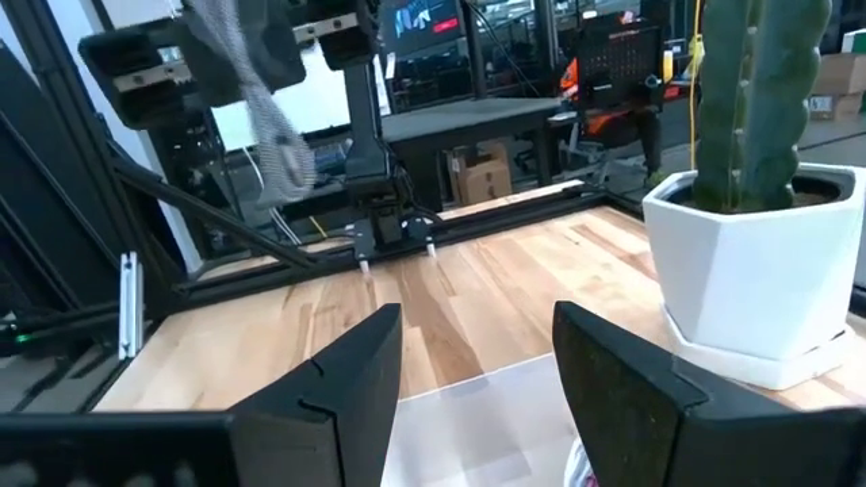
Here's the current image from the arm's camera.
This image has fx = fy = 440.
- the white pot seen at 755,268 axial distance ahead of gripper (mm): 178
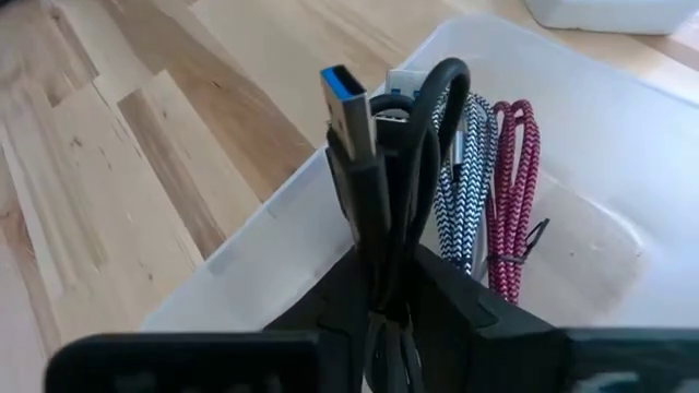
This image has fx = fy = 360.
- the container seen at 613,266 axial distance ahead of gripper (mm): 42
